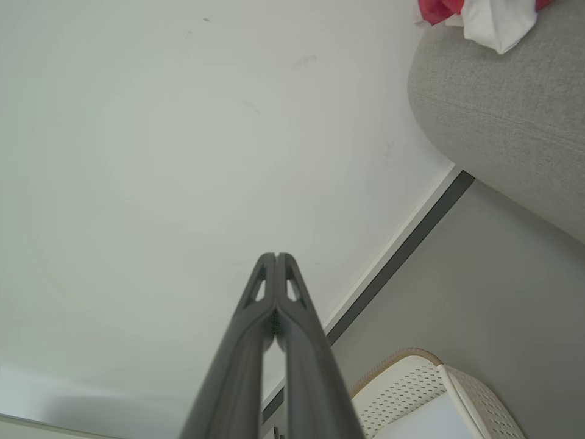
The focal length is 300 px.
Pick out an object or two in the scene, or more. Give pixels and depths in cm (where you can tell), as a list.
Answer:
- seat (549, 116): 21.1 cm
- clothing (479, 12)

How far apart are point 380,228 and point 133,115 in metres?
0.550

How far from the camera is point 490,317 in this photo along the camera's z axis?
509 mm

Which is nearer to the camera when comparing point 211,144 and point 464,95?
point 464,95

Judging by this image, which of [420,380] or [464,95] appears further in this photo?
[420,380]

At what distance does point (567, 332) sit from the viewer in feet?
1.334

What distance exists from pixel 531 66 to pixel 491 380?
18.32 inches

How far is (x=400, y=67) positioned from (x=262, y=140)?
0.270 meters

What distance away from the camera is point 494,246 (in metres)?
0.560

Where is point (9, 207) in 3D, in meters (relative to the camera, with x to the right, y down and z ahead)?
(-0.564, -0.027, 0.555)

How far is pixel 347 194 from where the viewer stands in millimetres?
642

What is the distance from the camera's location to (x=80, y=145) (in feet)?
1.723

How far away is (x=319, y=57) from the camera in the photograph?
0.515 metres

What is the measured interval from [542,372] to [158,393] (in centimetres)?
98.7

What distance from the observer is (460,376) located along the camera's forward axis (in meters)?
0.402

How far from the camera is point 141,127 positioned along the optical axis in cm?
52.8

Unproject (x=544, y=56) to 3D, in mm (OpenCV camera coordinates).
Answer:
(176, -114, 215)

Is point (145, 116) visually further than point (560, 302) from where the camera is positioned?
Yes
